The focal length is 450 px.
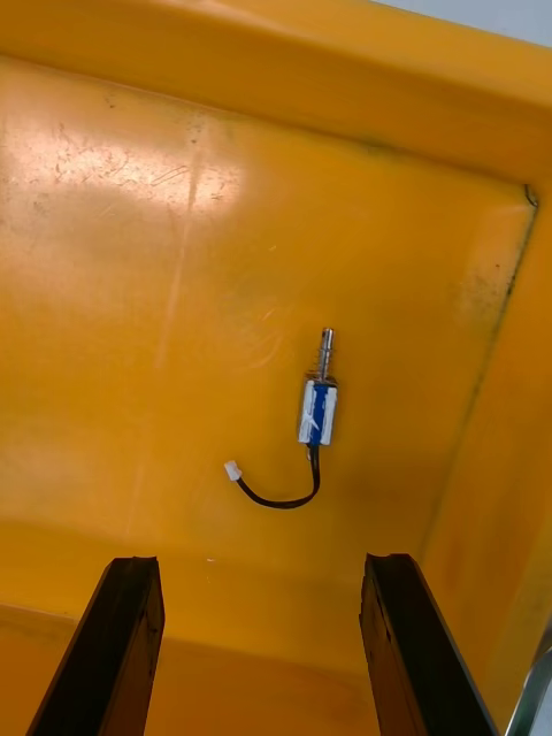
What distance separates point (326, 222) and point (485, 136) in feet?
0.230

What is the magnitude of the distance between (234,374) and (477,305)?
0.393 ft

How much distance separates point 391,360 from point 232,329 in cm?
7.7

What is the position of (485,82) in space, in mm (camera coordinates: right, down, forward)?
(67, -83, 135)

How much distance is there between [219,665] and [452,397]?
188mm

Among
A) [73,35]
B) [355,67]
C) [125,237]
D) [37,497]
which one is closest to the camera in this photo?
[355,67]

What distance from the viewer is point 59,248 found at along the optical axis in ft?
0.679

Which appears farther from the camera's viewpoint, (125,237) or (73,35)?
(125,237)

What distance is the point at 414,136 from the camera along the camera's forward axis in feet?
0.597

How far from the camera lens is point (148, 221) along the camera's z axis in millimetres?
205

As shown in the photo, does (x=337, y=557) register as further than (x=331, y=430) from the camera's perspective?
Yes

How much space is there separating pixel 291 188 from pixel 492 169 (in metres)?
0.088

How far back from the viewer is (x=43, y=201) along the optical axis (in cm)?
20.3

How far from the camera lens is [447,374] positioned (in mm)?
218

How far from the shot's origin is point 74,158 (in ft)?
0.655

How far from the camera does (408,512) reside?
231mm

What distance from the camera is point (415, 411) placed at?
22.1 cm

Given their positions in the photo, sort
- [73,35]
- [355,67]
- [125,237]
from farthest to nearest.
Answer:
[125,237], [73,35], [355,67]

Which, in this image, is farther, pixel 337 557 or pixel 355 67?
pixel 337 557

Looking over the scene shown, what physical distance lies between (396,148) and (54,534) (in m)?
0.252

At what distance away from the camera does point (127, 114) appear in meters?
0.196

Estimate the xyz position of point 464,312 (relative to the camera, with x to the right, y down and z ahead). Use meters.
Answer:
(0.094, -0.021, 0.212)

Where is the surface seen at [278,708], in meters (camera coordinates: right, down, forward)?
(0.007, 0.177, 0.225)
